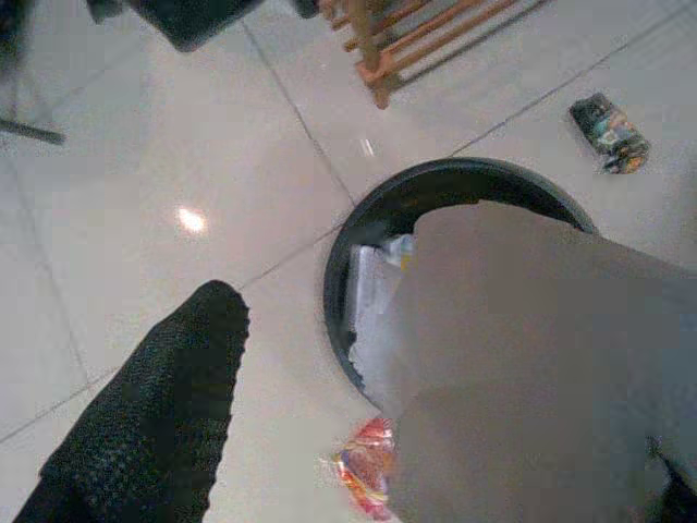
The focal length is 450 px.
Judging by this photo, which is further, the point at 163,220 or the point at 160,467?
the point at 163,220

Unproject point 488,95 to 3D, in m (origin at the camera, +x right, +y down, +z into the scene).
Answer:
(0.209, -0.261, 0.669)

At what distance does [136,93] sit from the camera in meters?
0.832

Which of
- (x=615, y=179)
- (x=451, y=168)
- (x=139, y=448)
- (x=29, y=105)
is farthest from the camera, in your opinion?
(x=29, y=105)

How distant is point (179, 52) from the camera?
2.706ft

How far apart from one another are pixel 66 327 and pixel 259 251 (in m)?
0.383

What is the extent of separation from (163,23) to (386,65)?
1.403 ft

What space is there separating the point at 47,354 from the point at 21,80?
56.8 cm

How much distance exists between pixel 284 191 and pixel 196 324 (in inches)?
26.09

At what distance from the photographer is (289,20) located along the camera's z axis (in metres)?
0.776

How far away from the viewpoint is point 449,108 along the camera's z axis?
68.1 cm

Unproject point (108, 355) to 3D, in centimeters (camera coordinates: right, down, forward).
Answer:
(-41.5, 15.3, 75.2)

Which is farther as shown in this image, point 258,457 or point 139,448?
point 258,457

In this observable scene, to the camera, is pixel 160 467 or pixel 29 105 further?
pixel 29 105

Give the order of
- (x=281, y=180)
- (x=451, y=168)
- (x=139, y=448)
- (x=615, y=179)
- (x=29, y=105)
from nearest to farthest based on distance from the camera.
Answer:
(x=139, y=448) < (x=451, y=168) < (x=615, y=179) < (x=281, y=180) < (x=29, y=105)

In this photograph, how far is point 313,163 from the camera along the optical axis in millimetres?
721

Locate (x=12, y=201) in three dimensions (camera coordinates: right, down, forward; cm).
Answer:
(-65.8, -12.7, 85.1)

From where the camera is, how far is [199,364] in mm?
79

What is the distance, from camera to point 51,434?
75.0 centimetres

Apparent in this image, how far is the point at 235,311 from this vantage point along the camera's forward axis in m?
0.098

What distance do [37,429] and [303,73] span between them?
29.97 inches

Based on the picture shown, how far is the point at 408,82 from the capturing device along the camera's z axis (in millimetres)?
702

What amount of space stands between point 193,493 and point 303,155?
2.275ft
